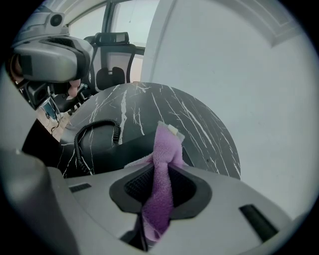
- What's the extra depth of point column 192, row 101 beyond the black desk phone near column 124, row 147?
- 33.6cm
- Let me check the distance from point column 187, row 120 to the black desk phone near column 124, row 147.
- 28.4cm
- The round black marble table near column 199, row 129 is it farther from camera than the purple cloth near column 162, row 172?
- yes
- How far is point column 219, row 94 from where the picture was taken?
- 58.6cm
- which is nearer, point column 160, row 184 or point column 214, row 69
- point column 160, row 184
